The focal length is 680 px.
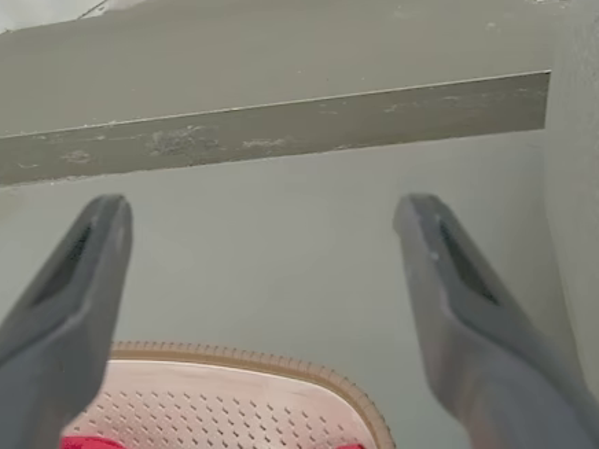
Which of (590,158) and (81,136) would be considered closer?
(590,158)

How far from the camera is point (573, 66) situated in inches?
15.38

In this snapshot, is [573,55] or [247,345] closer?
[573,55]

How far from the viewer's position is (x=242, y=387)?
1.451ft

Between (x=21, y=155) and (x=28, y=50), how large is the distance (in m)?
0.20

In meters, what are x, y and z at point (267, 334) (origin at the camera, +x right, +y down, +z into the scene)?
(-0.028, 0.095, 0.598)

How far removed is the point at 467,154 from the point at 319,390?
36.1cm

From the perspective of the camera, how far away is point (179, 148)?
2.430ft

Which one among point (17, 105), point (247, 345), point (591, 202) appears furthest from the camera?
point (17, 105)

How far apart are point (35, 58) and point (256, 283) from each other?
47.4 cm

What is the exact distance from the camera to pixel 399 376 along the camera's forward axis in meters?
0.55

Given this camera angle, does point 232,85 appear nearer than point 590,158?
No

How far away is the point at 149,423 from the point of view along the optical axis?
0.48 metres

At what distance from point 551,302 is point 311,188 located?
0.25 meters

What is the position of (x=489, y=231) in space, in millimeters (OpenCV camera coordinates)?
(169, 5, 620)

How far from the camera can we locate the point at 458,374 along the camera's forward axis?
0.290 feet

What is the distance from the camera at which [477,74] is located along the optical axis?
65.7 centimetres

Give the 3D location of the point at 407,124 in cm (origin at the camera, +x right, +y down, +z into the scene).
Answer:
(11.1, -10.3, 69.6)

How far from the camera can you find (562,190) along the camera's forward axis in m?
0.43

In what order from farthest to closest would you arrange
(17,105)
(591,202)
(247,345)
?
(17,105) → (247,345) → (591,202)

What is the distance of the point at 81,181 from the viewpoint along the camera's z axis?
0.78m

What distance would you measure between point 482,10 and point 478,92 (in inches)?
4.67

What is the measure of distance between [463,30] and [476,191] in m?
0.18
